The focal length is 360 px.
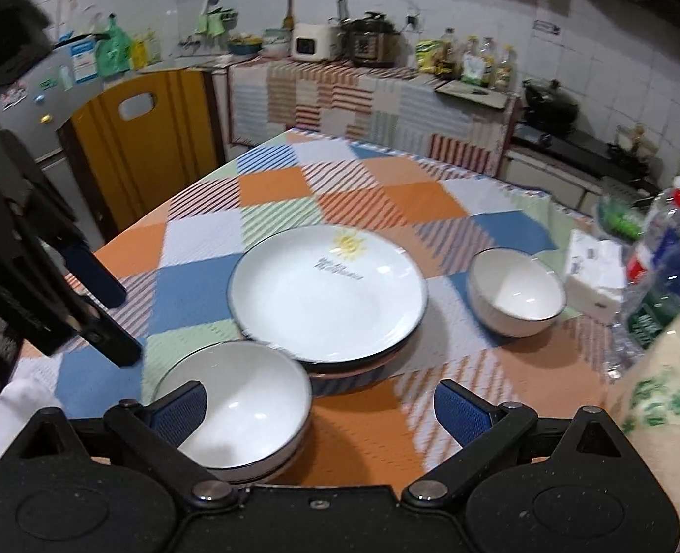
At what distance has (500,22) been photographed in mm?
1284

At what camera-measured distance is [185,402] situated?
0.107 metres

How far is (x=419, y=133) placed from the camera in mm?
1415

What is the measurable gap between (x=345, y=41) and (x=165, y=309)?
1.712 meters

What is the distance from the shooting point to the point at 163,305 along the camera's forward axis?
41.4cm

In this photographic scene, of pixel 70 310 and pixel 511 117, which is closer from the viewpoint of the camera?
pixel 70 310

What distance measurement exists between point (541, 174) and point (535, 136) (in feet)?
0.526

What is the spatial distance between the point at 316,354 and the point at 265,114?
165.0 centimetres

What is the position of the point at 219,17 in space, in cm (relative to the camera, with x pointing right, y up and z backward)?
(-69.8, 159.7, -174.3)

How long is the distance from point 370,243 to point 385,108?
1189 millimetres

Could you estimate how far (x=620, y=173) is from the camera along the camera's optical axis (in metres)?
1.106

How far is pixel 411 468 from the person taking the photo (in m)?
0.283

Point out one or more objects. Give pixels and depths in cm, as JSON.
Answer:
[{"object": "tissue pack", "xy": [596, 275], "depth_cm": 41.0}, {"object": "large bowl", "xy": [247, 403], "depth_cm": 29.8}, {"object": "kitchen counter", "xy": [374, 93], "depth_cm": 139.5}]

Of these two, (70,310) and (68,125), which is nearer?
(70,310)

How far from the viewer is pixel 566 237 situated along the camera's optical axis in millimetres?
571

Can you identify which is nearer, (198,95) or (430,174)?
(430,174)

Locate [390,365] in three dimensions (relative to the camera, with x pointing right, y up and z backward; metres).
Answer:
(0.052, -0.090, -0.366)

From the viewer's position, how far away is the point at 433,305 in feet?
1.420
